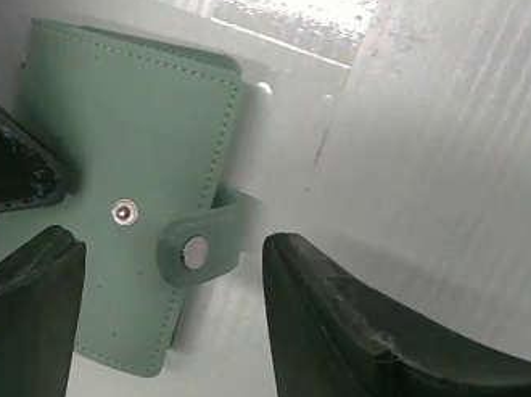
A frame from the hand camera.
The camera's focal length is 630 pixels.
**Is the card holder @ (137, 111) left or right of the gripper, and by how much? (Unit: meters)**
Looks like 0.013 m left.

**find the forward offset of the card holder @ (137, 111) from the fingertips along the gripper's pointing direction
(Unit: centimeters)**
About 5.9 cm, forward only.

